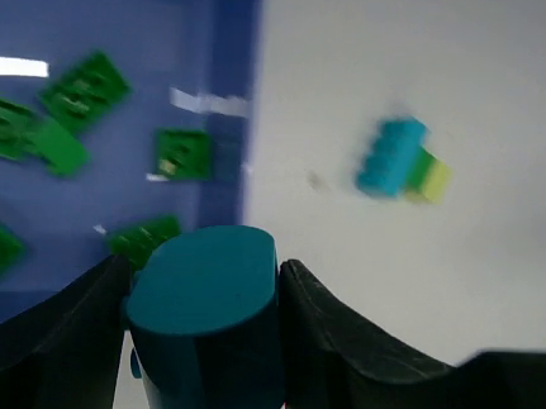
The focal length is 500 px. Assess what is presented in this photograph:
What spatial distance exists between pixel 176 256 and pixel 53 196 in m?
0.200

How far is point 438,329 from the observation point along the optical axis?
1.576ft

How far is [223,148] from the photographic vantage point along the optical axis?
0.308 meters

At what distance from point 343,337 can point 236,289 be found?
3.8cm

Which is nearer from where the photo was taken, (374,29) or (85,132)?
(85,132)

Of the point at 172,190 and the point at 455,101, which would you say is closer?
the point at 172,190

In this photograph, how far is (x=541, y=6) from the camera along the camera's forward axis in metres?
0.501

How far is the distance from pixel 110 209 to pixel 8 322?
0.239m

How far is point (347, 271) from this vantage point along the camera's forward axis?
424 mm

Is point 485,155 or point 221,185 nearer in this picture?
point 221,185

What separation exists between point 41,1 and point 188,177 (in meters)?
0.142

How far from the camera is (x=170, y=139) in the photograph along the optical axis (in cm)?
32.2

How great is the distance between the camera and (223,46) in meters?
0.314

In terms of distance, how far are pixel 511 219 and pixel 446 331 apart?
0.129m

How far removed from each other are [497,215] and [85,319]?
47.8 cm

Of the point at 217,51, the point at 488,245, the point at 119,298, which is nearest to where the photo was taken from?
the point at 119,298

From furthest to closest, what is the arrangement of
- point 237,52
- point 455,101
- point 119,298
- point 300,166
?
point 455,101, point 300,166, point 237,52, point 119,298

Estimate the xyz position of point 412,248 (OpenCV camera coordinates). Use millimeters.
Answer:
(123, 40, 455)

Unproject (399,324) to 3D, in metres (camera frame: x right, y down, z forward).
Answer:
(0.113, 0.108, 0.457)

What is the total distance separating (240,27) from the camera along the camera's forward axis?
29.5 centimetres

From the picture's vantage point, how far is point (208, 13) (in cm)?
33.2

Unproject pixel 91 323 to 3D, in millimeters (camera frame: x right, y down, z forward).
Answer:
(-38, 25, 101)

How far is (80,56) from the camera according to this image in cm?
30.3
